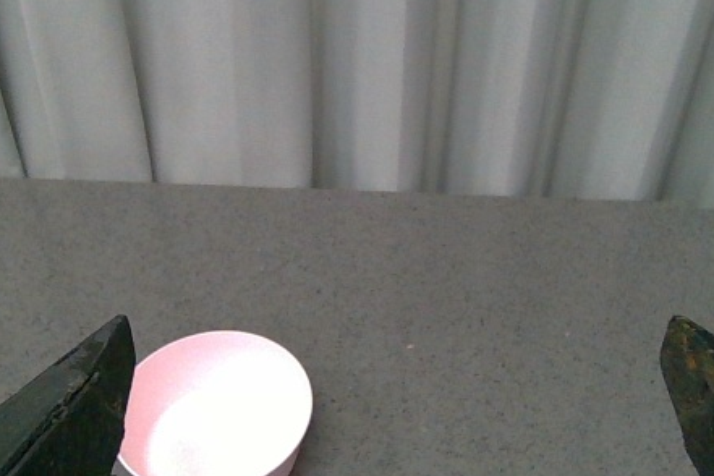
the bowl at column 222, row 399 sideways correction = left: 9 centimetres
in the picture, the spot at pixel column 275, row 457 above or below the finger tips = below
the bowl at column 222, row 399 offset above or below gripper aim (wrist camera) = down: 28 centimetres
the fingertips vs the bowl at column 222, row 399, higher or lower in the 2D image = higher
